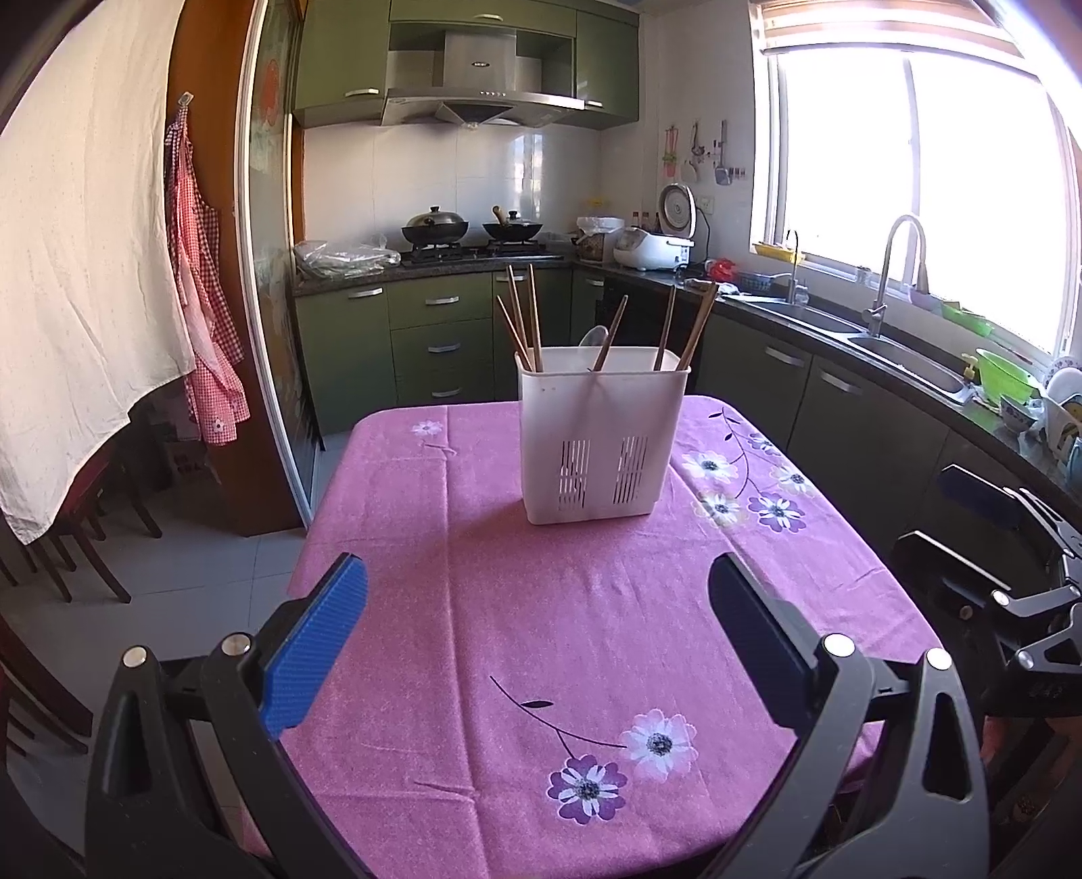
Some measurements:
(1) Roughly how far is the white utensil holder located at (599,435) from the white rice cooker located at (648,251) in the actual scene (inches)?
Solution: 57.5 in
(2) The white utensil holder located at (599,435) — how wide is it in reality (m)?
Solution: 0.137 m
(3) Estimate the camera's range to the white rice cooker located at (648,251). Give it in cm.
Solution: 152.3 cm
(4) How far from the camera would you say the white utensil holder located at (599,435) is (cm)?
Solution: 34.9 cm
